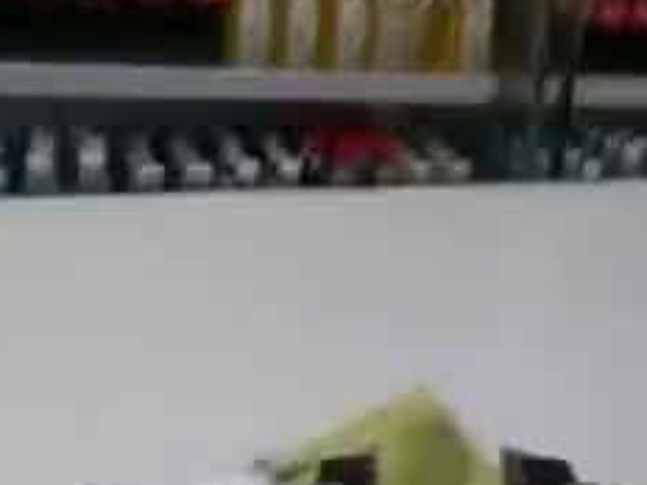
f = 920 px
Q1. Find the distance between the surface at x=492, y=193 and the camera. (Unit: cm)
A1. 67.0 cm.

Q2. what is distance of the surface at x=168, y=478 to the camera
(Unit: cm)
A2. 33.4 cm.

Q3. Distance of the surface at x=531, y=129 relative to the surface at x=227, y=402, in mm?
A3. 1124 mm.

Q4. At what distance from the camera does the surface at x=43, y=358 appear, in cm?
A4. 40.7 cm.

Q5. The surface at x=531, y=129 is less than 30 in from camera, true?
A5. No.

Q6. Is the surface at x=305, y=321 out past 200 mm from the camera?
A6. Yes.

